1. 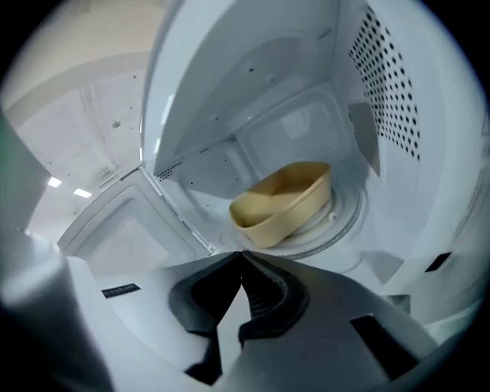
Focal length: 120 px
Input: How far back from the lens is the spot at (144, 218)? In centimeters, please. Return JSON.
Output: {"result_cm": 17.4}
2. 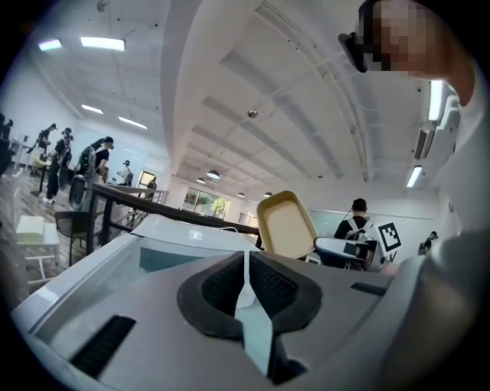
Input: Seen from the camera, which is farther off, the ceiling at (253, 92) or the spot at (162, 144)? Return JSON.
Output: {"result": "spot at (162, 144)"}
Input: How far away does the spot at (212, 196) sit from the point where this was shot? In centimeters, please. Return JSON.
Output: {"result_cm": 711.9}
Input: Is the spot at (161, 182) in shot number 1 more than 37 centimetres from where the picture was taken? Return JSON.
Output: {"result": false}
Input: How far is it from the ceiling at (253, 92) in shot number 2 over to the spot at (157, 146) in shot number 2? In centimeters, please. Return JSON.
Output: {"result_cm": 499.1}
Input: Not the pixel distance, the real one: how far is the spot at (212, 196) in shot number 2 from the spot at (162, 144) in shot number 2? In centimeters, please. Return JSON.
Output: {"result_cm": 406.1}
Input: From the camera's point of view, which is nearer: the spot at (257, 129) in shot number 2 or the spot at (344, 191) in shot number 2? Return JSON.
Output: {"result": "spot at (257, 129) in shot number 2"}
